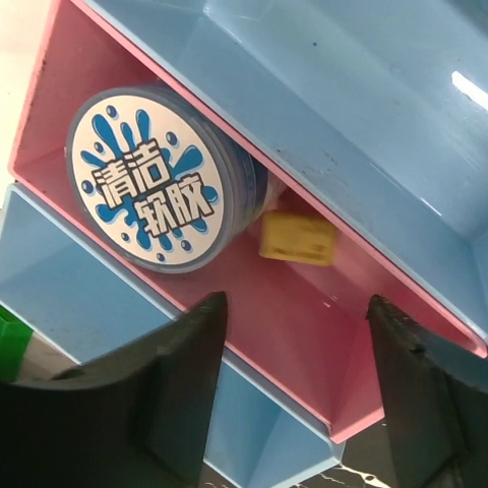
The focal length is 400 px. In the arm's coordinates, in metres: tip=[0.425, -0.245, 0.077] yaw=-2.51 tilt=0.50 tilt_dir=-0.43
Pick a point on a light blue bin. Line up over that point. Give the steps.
Light blue bin: pixel (49, 275)
Where the gripper would land: (324, 252)
Offset right in the image: about -0.141 m
Offset up in the image: about -0.021 m
Image right, in the arm's axes = (cos(yaw), sin(yaw)) = (cos(-2.51), sin(-2.51)) = (-0.807, -0.590)
Image up, in the arm's axes = (-sin(yaw), cos(yaw)) = (0.590, -0.807)
Move = offset right * image right + offset up * image up = -0.141 * (-0.807, -0.590) + (-0.021) * (0.590, -0.807) = (0.101, 0.100) m
Goal = tip + move = (0.425, -0.245) + (0.101, 0.100) = (0.526, -0.145) m
Length of the move = sqrt(0.101^2 + 0.100^2) = 0.142 m
Already lined up (within 0.02 m)? 0.142 >= 0.02, so no
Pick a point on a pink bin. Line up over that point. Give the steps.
Pink bin: pixel (297, 327)
Where the gripper would land: (324, 252)
Offset right in the image: about -0.008 m
Offset up in the image: about -0.031 m
Image right, in the arm's axes = (cos(yaw), sin(yaw)) = (cos(-2.51), sin(-2.51)) = (-0.807, -0.590)
Image up, in the arm's axes = (-sin(yaw), cos(yaw)) = (0.590, -0.807)
Move = offset right * image right + offset up * image up = -0.008 * (-0.807, -0.590) + (-0.031) * (0.590, -0.807) = (-0.012, 0.030) m
Goal = tip + move = (0.425, -0.245) + (-0.012, 0.030) = (0.413, -0.215) m
Length of the move = sqrt((-0.012)^2 + 0.030^2) = 0.032 m
Already lined up (within 0.02 m)? 0.032 >= 0.02, so no
